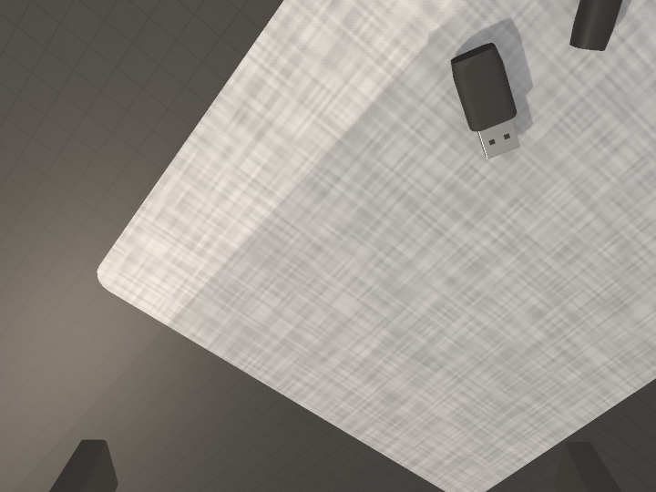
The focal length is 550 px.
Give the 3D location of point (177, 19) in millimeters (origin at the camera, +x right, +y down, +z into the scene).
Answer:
(-51, -76, 184)

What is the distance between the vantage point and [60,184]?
0.708ft

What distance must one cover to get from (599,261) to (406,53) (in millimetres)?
117

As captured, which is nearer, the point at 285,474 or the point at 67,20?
the point at 67,20

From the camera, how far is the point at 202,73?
0.633 feet

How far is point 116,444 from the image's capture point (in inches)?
11.34

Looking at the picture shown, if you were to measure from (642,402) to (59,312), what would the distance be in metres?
0.274

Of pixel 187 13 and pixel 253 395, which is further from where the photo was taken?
pixel 253 395

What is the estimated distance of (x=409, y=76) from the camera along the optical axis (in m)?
0.191

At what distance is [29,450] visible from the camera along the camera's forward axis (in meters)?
0.293

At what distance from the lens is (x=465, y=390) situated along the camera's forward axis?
10.29 inches

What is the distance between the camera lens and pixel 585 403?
26.3cm

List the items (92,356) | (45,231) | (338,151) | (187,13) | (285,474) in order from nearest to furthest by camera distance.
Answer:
(187,13) → (338,151) → (45,231) → (92,356) → (285,474)

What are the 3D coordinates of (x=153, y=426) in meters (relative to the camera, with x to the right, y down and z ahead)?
(-0.089, 0.092, 0.281)

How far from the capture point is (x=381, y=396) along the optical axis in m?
0.265

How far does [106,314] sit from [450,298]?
0.153m

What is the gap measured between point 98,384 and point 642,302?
25.1 centimetres
